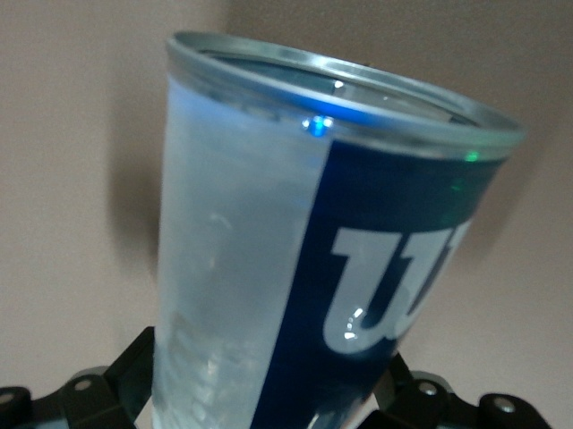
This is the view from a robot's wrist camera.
To bring the tool in line with the can at pixel <327, 179>, nudge it right.
Aligning the fingers with the can at pixel <327, 179>, as seen in the wrist camera, takes a vertical move of 7.9 cm up.
The can at pixel <327, 179> lies at roughly 8.7 cm from the camera.
